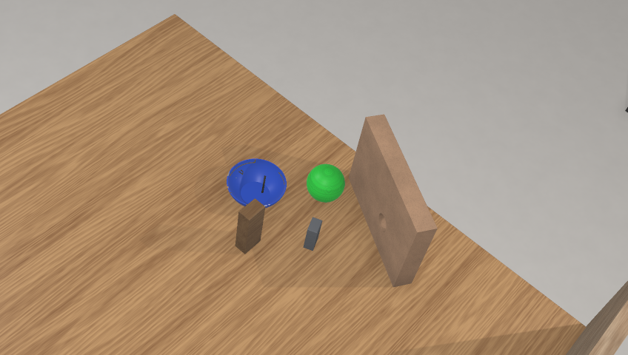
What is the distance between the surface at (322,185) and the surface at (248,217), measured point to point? 16 cm
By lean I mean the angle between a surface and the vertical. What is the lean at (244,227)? 0°
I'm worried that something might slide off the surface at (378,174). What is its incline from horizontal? 90°
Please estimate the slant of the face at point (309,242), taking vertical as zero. 0°
